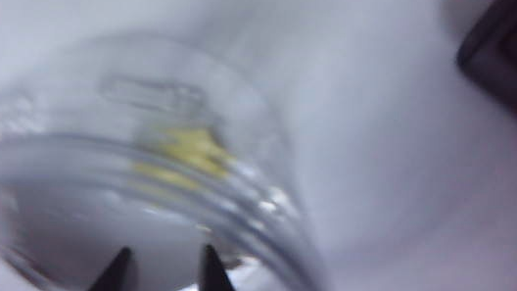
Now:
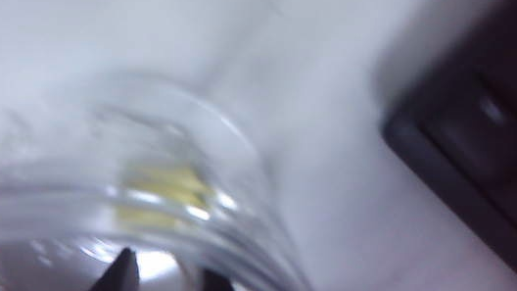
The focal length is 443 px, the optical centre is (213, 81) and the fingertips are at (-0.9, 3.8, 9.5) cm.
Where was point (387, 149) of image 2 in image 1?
[460, 78]
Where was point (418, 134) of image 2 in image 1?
[497, 55]
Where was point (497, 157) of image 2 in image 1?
out of view
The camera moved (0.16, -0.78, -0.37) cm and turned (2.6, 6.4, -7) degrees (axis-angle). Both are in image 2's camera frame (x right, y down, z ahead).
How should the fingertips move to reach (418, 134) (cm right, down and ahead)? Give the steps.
Same point in image 1: (497, 55)
Lens distortion: small
Corrected for the turn = (497, 55) rotated by (-2.6, -6.4, 7) degrees = (431, 106)
Parallax in y = 106 − 134 = -28 px
Pixels from centre = 106 − 81 = 25 px
Depth = (focal length × move down − pixels from centre × move ahead) / parallax = (443 × (-0.78) − 25 × (-0.37)) / (-28) = (-345.54 − (-9.25)) / (-28) = -336.29 / (-28) = 12.0 cm
Right of the camera = (x − centre x) × depth / focal length = (418 − 213) × 12.0 / 443 = 5.6 cm
Down from the camera = (y − centre y) × depth / focal length = (134 − 81) × 12.0 / 443 = 1.4 cm
Offset = (right, down, depth) − fingertips = (5.6, 1.4, 12.0) − (-0.9, 3.8, 9.5) = (6.5, -2.4, 2.5) cm
Between the fingers? no
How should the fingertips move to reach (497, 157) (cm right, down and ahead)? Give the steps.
Same point in image 1: out of view, so can't triangulate
Depth by eye ≈ 11.9 cm
Right of the camera = (x − centre x) × depth / focal length = (497 − 213) × 11.9 / 443 = 7.6 cm
Down from the camera = (y − centre y) × depth / focal length = (157 − 81) × 11.9 / 443 = 2.0 cm
Offset = (right, down, depth) − fingertips = (7.6, 2.0, 11.9) − (-0.9, 3.8, 9.5) = (8.5, -1.8, 2.4) cm
Between the fingers? no
